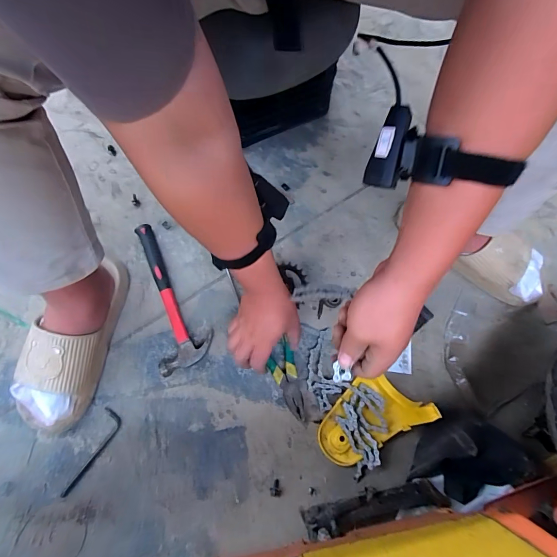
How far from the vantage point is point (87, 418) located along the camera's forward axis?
0.535 m

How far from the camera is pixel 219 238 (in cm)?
34.8

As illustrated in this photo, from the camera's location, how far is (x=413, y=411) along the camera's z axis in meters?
0.501

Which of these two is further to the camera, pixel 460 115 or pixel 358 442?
pixel 358 442

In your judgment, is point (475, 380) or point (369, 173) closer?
point (369, 173)

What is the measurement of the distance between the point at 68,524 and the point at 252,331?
37.6 cm

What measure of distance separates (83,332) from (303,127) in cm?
59.3

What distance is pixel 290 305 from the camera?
0.505m

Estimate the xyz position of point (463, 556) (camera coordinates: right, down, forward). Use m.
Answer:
(0.155, 0.233, 0.288)

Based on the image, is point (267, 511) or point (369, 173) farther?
point (267, 511)

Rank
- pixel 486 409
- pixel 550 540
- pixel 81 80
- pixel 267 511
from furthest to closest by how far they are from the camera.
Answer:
1. pixel 486 409
2. pixel 267 511
3. pixel 550 540
4. pixel 81 80

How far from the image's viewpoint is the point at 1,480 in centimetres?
50.8

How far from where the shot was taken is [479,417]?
0.539m

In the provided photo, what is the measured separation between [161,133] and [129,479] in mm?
500

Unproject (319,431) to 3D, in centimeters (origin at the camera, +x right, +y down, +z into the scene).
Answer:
(6.4, 24.0, 54.1)

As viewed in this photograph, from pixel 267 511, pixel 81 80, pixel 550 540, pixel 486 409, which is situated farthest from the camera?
pixel 486 409

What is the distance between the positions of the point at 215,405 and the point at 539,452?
499 millimetres

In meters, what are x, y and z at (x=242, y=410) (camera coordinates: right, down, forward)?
(-0.058, 0.212, 0.551)

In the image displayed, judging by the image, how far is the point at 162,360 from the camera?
1.896ft

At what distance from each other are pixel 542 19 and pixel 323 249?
47.5 centimetres

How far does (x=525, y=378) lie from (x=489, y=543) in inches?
14.55

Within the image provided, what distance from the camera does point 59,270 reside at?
16.29 inches

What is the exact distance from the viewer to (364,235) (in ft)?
2.226
